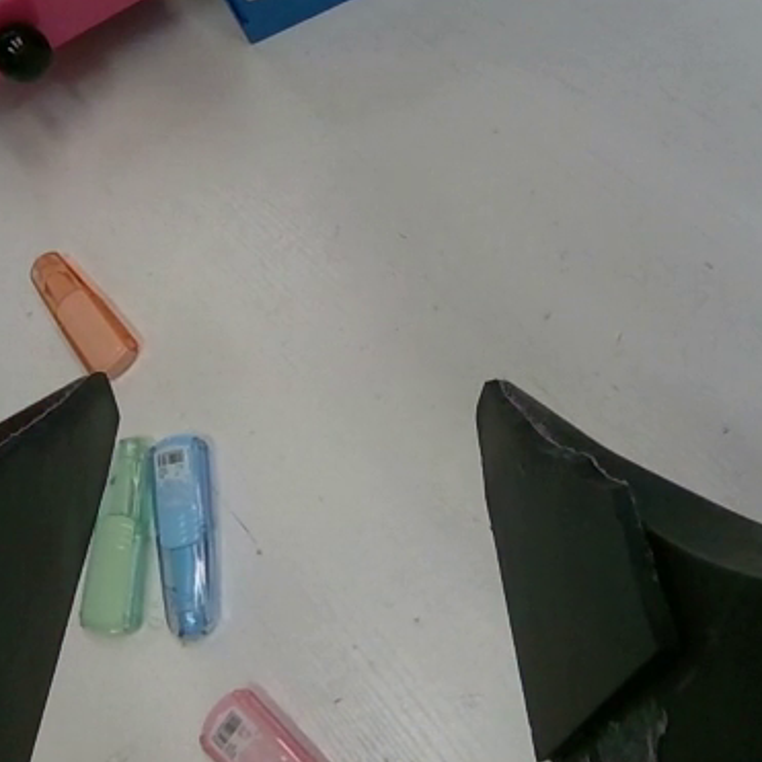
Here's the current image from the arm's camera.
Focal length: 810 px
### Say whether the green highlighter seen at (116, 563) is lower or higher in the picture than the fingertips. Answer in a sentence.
In the picture, the green highlighter seen at (116, 563) appears lower than the fingertips.

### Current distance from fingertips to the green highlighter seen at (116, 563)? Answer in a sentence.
That's about 0.234 m.

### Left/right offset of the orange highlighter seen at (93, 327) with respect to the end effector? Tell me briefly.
Best guess: 0.111 m to the left.

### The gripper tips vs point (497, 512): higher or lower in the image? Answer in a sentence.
In the image, the gripper tips appear higher than point (497, 512).

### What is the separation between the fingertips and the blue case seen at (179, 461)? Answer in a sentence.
The fingertips are 0.220 m from the blue case seen at (179, 461).

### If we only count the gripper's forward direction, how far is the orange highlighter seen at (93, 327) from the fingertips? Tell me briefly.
Around 0.161 m forward.

